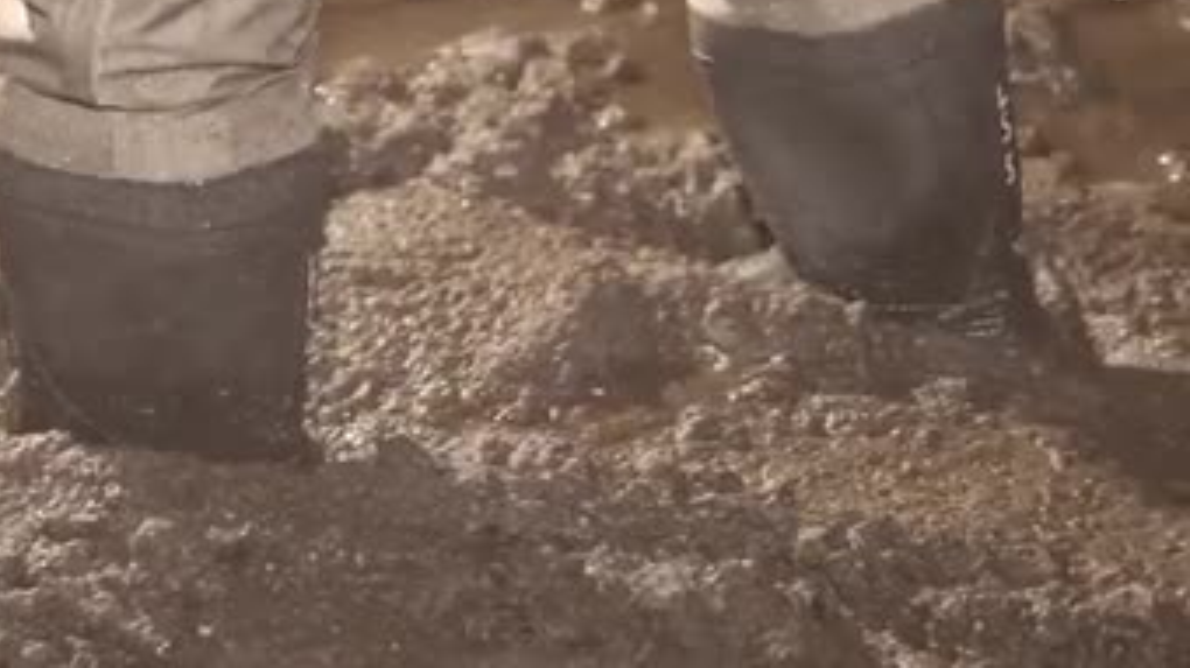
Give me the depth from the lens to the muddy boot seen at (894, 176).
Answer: Measured from the camera, the muddy boot seen at (894, 176) is 2.24 metres away.
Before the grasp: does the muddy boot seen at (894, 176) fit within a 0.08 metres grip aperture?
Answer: no
